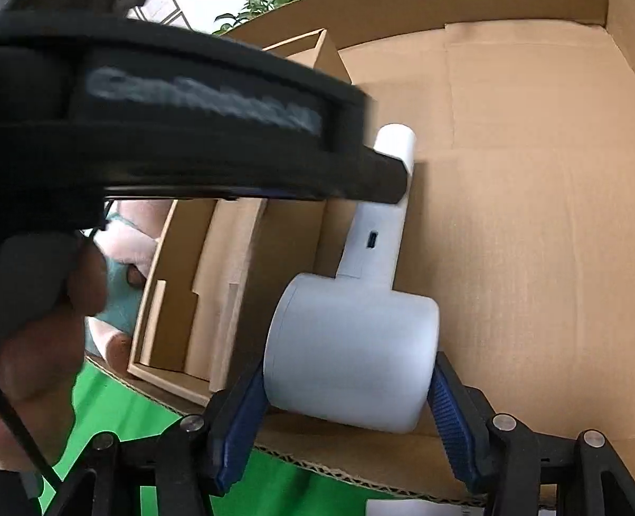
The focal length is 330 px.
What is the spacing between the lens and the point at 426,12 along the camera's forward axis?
231 mm

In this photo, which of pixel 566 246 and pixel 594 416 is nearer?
pixel 594 416

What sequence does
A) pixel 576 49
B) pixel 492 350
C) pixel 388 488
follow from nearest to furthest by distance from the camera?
1. pixel 388 488
2. pixel 492 350
3. pixel 576 49

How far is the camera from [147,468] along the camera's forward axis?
6.3 cm

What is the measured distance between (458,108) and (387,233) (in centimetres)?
12.9

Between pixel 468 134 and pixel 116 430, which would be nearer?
pixel 468 134

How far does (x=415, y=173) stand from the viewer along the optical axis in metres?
0.19

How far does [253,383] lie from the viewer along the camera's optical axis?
0.332ft

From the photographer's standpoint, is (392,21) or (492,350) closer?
(492,350)

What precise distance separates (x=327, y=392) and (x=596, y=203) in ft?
0.56

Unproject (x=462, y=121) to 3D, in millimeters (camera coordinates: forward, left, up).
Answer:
(186, -94, 92)

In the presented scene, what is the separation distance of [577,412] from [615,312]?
5.3 centimetres

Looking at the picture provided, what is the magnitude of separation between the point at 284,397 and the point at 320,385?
0.01 meters

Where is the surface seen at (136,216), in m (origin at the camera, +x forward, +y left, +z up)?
(0.202, 0.127, 0.030)

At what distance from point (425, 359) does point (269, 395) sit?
5.7cm

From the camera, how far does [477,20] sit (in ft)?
0.73

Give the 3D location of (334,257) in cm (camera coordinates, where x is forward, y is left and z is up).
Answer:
(18.9, -1.0, 0.0)

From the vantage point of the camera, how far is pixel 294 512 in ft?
0.45

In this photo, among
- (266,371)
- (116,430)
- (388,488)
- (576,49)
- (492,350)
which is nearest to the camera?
(388,488)

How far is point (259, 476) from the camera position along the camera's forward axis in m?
0.16

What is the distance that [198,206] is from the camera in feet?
0.71

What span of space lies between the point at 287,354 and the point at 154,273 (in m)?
0.12

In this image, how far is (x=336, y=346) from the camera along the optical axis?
10.5 cm
